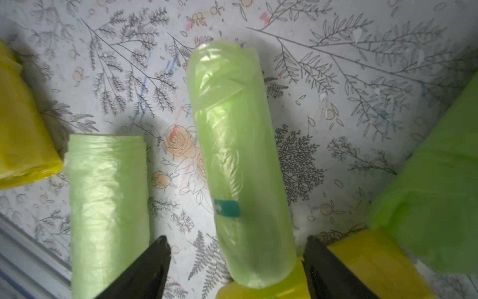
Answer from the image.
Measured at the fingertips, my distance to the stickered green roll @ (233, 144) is 5 cm.
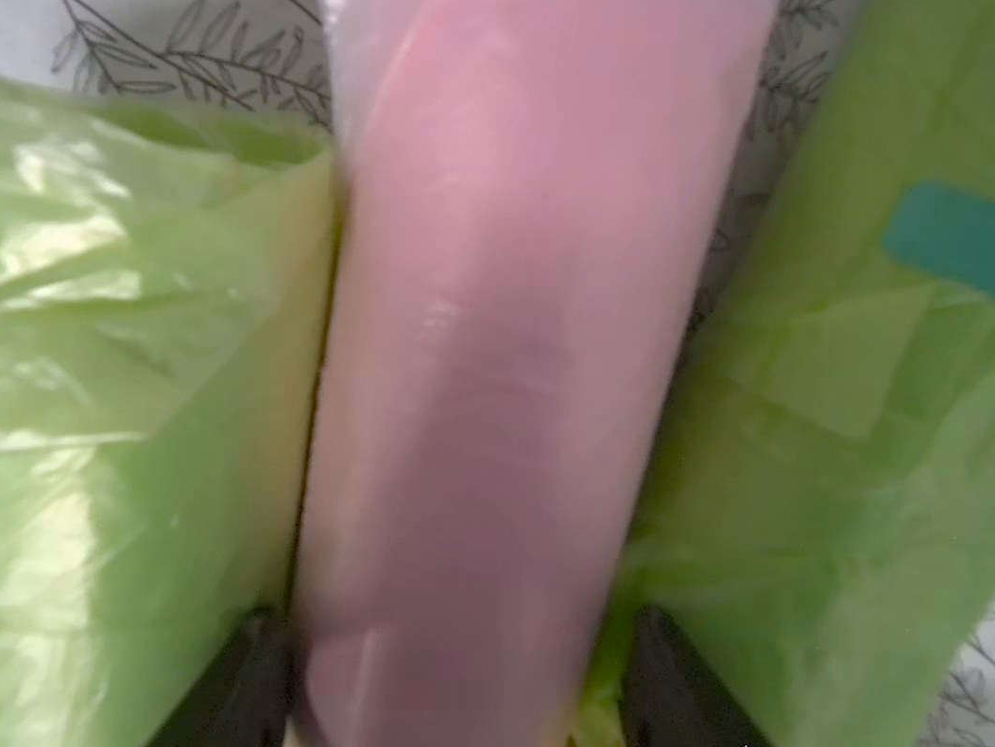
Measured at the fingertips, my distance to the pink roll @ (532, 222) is 6 cm.
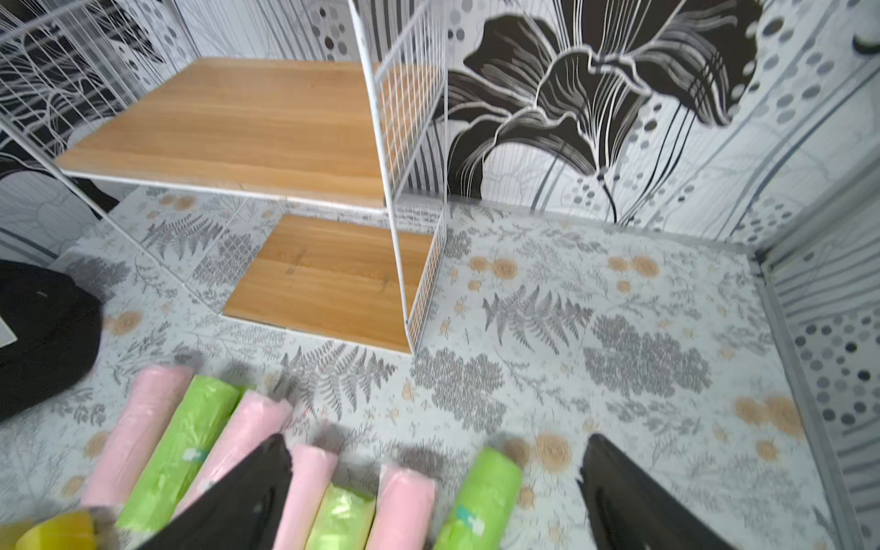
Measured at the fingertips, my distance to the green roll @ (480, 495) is 25 cm.
